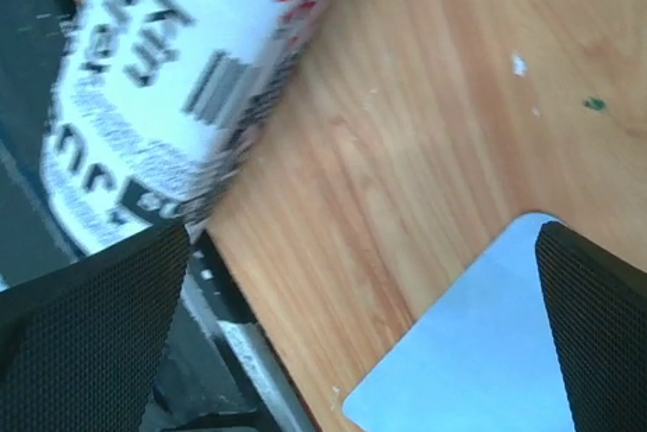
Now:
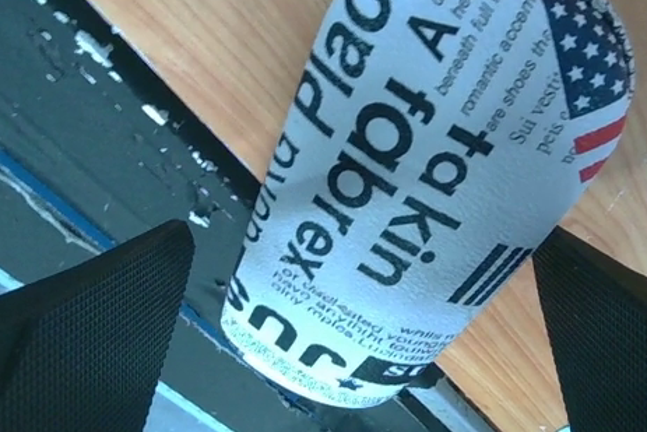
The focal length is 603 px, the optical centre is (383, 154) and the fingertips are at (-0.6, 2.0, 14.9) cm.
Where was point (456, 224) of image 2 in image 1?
[188, 22]
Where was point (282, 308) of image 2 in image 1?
[76, 122]
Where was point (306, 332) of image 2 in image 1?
[89, 149]
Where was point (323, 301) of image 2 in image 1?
[102, 110]
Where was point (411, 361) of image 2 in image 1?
[160, 189]
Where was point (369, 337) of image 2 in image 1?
[129, 150]
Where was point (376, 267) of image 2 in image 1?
[138, 67]
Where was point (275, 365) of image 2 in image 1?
[67, 199]
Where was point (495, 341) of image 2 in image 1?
[288, 263]
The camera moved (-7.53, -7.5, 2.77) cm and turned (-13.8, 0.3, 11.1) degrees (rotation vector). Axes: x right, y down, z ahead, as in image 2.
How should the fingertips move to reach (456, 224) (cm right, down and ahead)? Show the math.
Match in image 1: (188, 22)
Lens distortion: small
With the camera's turn undone = (188, 22) rotated by (13.8, -0.3, -11.1) degrees = (131, -96)
Disparity in x = 131 - 456 = -325 px
Pixels from centre = 131 - 383 = -252 px
Depth = (focal length × move right - pixels from centre × move ahead) / disparity = (603 × (-7.53) - (-252) × 2.77) / (-325) = (-4540.59 - (-698.04)) / (-325) = -3842.55 / (-325) = 11.8 cm
Right of the camera = (x - centre x) × depth / focal length = (456 - 383) × 11.8 / 603 = 1.4 cm
Down from the camera = (y - centre y) × depth / focal length = (224 - 154) × 11.8 / 603 = 1.4 cm
From the fingertips = (right, down, depth) - fingertips = (1.4, 1.4, 11.8) - (-0.6, 2.0, 14.9) = (2.0, -0.6, -3.1) cm
Between the fingers? no
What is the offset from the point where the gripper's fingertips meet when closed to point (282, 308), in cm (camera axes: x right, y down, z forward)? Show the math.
Match in image 1: (76, 122)
Lens distortion: small
With the camera's turn undone = (76, 122) rotated by (13.8, -0.3, -11.1) degrees = (48, 36)
Disparity in y = 36 - 308 = -272 px
Pixels from centre = 36 - 154 = -118 px
Depth = (focal length × move down - pixels from centre × move ahead) / disparity = (603 × (-7.5) - (-118) × 2.77) / (-272) = (-4522.5 - (-326.86)) / (-272) = -4195.64 / (-272) = 15.4 cm
Right of the camera = (x - centre x) × depth / focal length = (282 - 383) × 15.4 / 603 = -2.6 cm
Down from the camera = (y - centre y) × depth / focal length = (308 - 154) × 15.4 / 603 = 3.9 cm
From the fingertips = (right, down, depth) - fingertips = (-2.6, 3.9, 15.4) - (-0.6, 2.0, 14.9) = (-2.0, 1.9, 0.5) cm
Between the fingers? maybe
